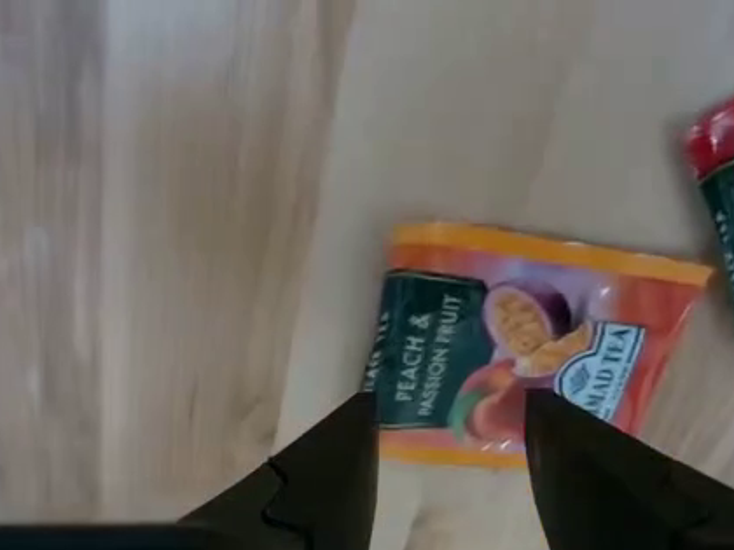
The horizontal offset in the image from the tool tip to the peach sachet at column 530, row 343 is 0.02 m to the right.
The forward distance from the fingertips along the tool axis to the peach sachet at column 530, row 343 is 0.04 m.
